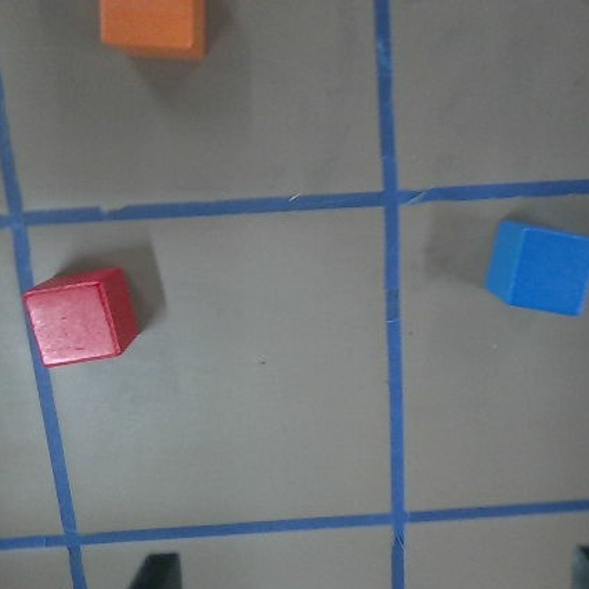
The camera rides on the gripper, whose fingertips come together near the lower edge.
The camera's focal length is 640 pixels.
Which horizontal and vertical shift centers the end effector on the red block at (x=80, y=314)?
1. 16 cm to the right / 4 cm up
2. 16 cm to the right / 4 cm down
3. 16 cm to the left / 4 cm up
4. 16 cm to the left / 4 cm down
=> 3
Say whether the blue block at (x=541, y=268) is less than 20 cm from the pincer tips.
1. Yes
2. No
=> 2
Please estimate how far the red block at (x=80, y=314) lies ahead of the gripper tips along its pointing axis.
1. 24 cm
2. 12 cm
=> 1
